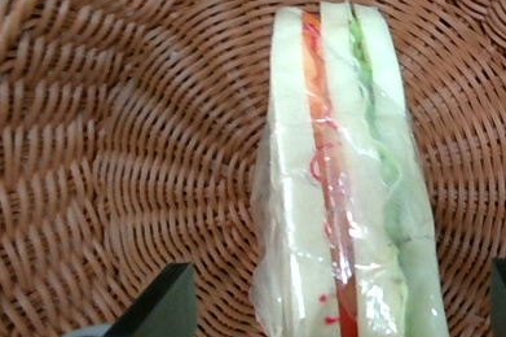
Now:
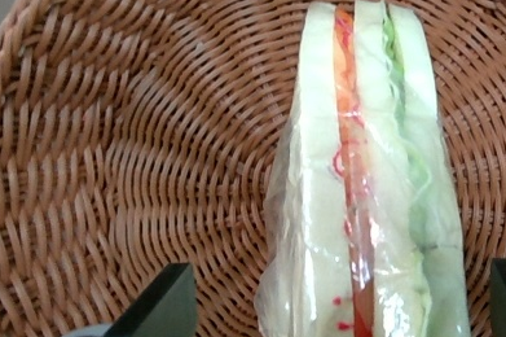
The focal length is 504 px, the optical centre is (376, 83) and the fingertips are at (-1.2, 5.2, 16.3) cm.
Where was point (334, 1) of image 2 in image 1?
[301, 3]
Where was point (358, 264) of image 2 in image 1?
[339, 263]
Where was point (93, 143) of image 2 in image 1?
[79, 156]
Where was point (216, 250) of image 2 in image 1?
[209, 248]
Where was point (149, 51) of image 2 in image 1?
[124, 63]
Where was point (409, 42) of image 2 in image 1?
[375, 41]
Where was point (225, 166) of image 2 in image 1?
[210, 169]
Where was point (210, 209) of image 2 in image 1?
[199, 210]
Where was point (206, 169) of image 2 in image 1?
[192, 173]
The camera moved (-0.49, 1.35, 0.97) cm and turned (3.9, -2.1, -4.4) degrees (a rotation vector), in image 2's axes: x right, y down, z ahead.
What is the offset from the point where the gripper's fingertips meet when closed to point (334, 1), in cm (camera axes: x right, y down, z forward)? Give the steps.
In image 1: (301, 3)
Lens distortion: small
Without the rotation = (301, 3) rotated by (-3.9, 2.1, 4.4) degrees = (325, 33)
Parallax in y = 33 - 1 = 32 px
Pixels from centre = 33 - 83 = -50 px
Depth = (focal length * move down - pixels from centre * move ahead) / parallax = (504 * 1.35 - (-50) * 0.97) / 32 = (680.4 - (-48.5)) / 32 = 728.9 / 32 = 22.8 cm
Right of the camera = (x - centre x) * depth / focal length = (334 - 376) * 22.8 / 504 = -1.9 cm
Down from the camera = (y - centre y) * depth / focal length = (1 - 83) * 22.8 / 504 = -3.7 cm
Offset = (right, down, depth) - fingertips = (-1.9, -3.7, 22.8) - (-1.2, 5.2, 16.3) = (-0.7, -8.9, 6.5) cm
Between the fingers? no
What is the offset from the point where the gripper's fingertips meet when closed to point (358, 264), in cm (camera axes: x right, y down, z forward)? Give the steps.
In image 1: (339, 263)
Lens distortion: small
Without the rotation = (339, 263) rotated by (-3.9, 2.1, 4.4) degrees = (341, 299)
Parallax in y = 299 - 264 = 35 px
Pixels from centre = 299 - 83 = 216 px
Depth = (focal length * move down - pixels from centre * move ahead) / parallax = (504 * 1.35 - 216 * 0.97) / 35 = (680.4 - 209.52) / 35 = 470.88 / 35 = 13.5 cm
Right of the camera = (x - centre x) * depth / focal length = (358 - 376) * 13.5 / 504 = -0.5 cm
Down from the camera = (y - centre y) * depth / focal length = (264 - 83) * 13.5 / 504 = 4.8 cm
Offset = (right, down, depth) - fingertips = (-0.5, 4.8, 13.5) - (-1.2, 5.2, 16.3) = (0.7, -0.4, -2.8) cm
Between the fingers? maybe
